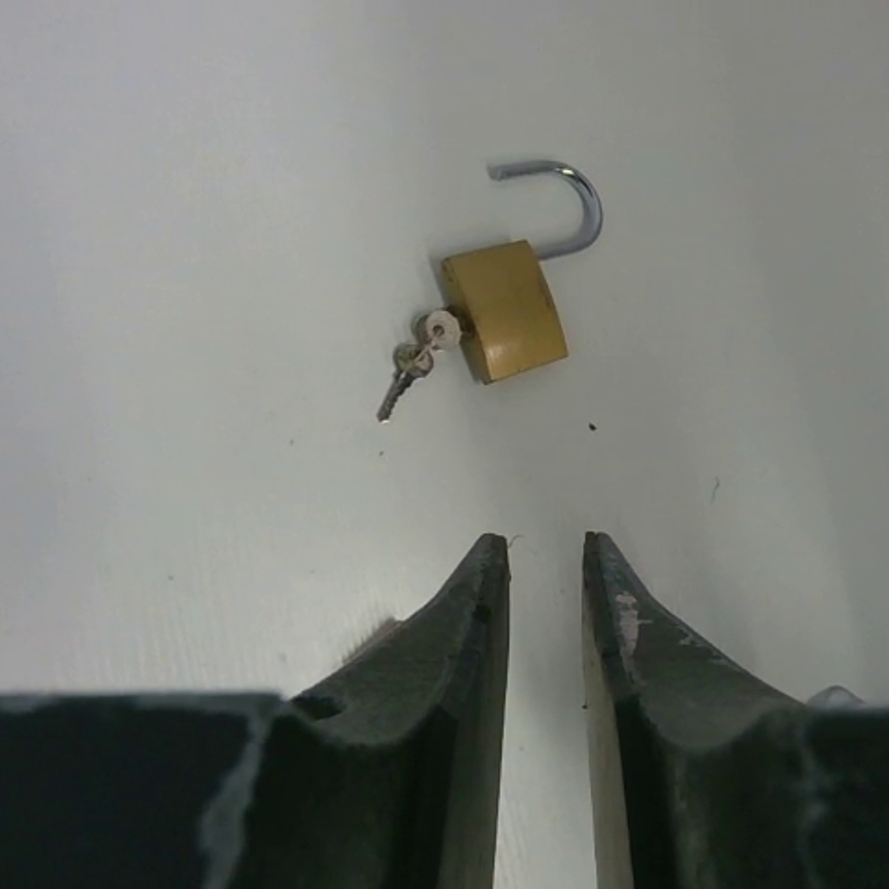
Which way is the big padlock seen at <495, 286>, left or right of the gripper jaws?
left
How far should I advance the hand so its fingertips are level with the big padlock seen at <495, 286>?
about 24.4 centimetres
